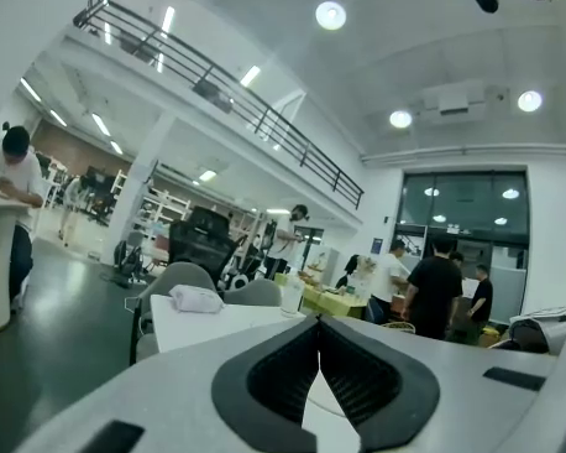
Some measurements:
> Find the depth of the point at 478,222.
about 335.0 centimetres
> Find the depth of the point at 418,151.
about 449.3 centimetres
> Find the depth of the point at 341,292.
about 197.7 centimetres
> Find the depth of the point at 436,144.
about 436.2 centimetres
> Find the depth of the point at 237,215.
about 371.5 centimetres
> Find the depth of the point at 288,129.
about 423.9 centimetres
